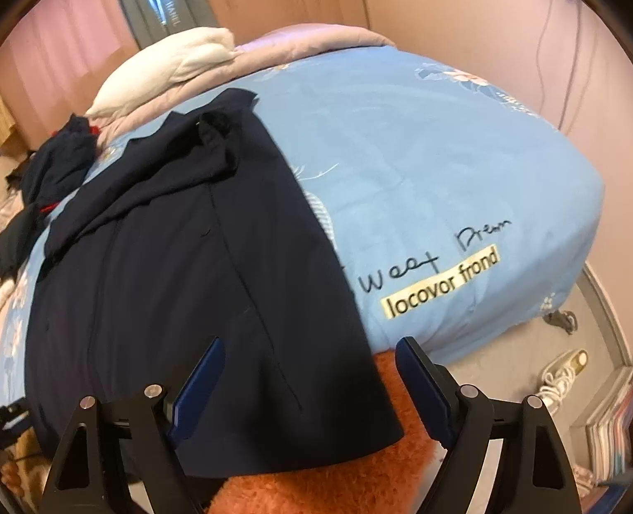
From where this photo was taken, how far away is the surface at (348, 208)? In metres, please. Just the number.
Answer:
0.198
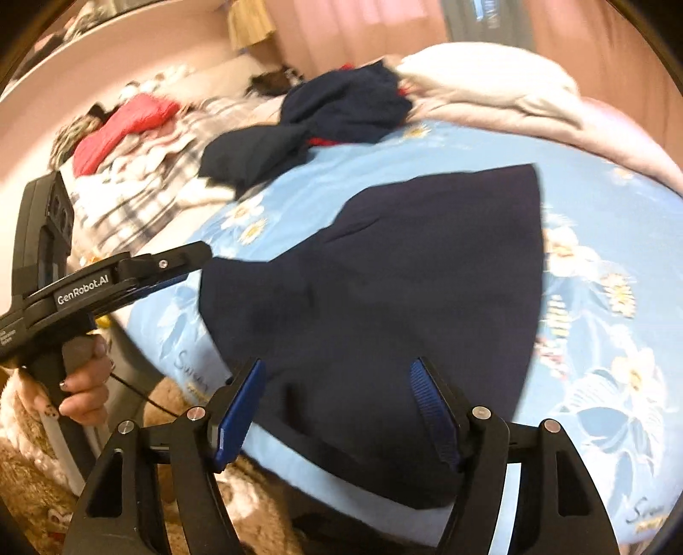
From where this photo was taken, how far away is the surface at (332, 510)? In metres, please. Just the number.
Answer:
0.167
